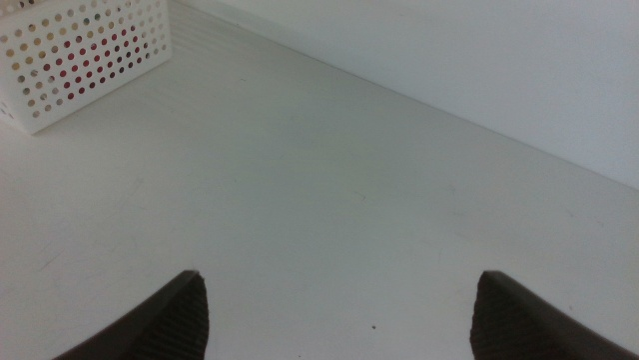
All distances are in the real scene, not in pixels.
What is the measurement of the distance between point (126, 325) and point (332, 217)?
0.408 meters

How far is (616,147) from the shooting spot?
529mm

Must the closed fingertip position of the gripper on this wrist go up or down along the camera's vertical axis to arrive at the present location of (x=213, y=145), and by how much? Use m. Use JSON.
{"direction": "up", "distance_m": 0.074}

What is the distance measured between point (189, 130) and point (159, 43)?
6.39 inches

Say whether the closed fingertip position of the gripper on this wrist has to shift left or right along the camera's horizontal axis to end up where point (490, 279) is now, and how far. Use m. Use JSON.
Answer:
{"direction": "right", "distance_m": 0.035}

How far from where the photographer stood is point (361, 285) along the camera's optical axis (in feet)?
1.419

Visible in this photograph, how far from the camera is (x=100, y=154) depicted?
0.547 metres

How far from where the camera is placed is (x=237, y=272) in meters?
0.437

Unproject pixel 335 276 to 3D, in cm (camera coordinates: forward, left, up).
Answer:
(43.8, -1.6, -9.4)

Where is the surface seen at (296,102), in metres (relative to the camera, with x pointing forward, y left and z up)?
(0.638, 0.033, 0.109)

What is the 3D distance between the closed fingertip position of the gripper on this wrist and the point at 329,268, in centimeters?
33.0

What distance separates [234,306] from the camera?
411 millimetres

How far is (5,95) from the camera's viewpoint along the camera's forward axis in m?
0.497

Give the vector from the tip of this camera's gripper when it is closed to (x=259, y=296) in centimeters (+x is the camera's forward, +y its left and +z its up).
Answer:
(30.1, 6.2, -7.7)

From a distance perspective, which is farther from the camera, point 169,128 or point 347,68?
point 347,68

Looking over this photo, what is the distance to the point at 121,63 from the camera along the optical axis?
61.0cm

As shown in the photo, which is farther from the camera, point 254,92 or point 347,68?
point 347,68

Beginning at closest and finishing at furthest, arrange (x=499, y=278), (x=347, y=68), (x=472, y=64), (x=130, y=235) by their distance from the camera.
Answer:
(x=499, y=278)
(x=130, y=235)
(x=472, y=64)
(x=347, y=68)

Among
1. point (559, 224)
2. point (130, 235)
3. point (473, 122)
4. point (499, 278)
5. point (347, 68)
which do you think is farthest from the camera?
point (347, 68)

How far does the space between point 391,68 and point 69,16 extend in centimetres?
41.2

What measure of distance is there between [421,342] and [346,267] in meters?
0.097

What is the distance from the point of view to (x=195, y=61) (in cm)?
70.5

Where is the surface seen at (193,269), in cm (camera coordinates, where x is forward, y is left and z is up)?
(43.8, 12.2, -8.7)

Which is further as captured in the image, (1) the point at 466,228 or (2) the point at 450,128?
(2) the point at 450,128

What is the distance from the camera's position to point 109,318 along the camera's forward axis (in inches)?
15.67

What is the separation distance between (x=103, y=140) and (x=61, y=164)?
5.6 centimetres

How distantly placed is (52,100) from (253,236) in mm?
305
